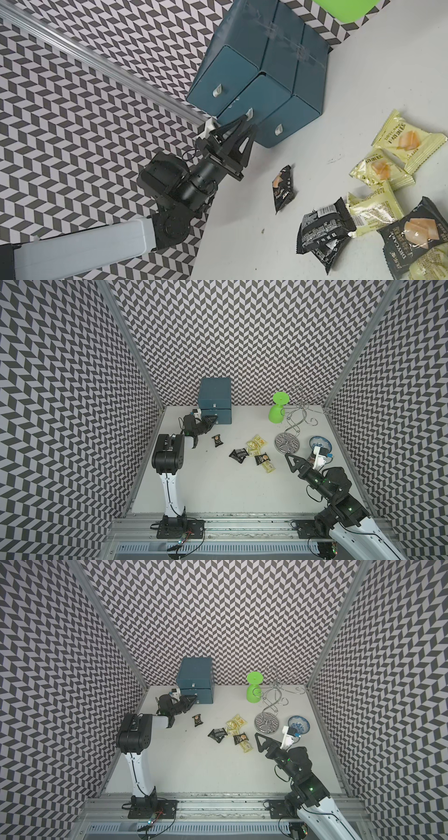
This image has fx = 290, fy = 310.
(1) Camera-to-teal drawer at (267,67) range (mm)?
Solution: 510
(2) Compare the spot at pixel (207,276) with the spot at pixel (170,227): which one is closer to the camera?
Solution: spot at pixel (170,227)
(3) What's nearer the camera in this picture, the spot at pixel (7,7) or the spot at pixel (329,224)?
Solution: spot at pixel (329,224)
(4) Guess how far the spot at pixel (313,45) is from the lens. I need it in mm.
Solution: 589
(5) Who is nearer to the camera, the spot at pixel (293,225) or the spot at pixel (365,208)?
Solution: spot at pixel (365,208)
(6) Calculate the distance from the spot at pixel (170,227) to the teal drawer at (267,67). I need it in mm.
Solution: 327
